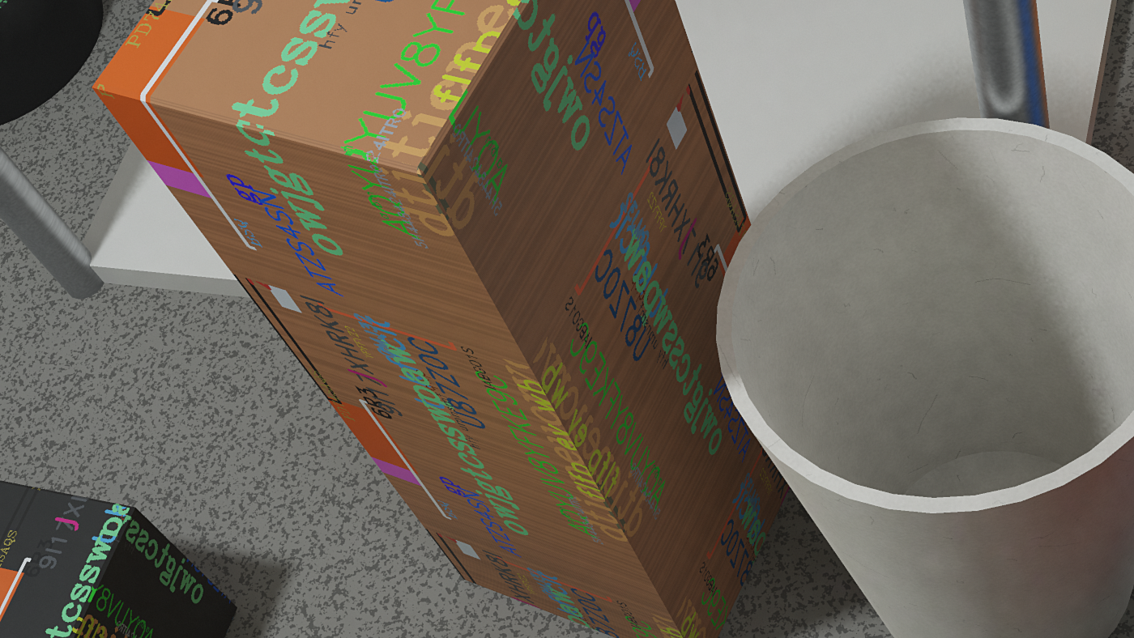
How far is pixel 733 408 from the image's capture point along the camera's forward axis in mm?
411

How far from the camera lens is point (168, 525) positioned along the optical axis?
0.504 m

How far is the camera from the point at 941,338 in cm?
41.1

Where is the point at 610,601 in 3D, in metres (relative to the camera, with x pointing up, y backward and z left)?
(-0.065, -0.423, -0.010)

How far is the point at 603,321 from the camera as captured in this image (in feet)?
1.131

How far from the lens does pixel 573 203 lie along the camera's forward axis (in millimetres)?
323

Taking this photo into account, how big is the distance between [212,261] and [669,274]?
21.5cm

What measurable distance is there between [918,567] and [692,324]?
0.069 m

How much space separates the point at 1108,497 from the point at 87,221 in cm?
35.4

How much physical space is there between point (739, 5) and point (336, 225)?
25.4 centimetres

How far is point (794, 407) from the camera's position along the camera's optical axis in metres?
0.385

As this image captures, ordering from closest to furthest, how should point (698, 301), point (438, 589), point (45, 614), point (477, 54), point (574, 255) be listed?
point (477, 54), point (574, 255), point (698, 301), point (45, 614), point (438, 589)

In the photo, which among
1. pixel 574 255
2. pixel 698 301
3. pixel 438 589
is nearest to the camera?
pixel 574 255

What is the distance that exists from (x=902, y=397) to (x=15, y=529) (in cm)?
21.3

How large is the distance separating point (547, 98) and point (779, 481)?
171 millimetres

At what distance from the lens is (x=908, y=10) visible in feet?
1.699

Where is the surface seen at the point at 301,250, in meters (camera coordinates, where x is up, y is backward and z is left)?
(0.012, -0.329, 0.047)

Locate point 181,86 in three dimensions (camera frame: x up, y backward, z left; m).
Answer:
(0.038, -0.304, 0.064)

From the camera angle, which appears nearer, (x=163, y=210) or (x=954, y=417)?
(x=954, y=417)

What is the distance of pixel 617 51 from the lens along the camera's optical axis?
12.70 inches

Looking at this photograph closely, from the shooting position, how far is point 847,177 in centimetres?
36.9

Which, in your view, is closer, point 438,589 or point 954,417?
point 954,417
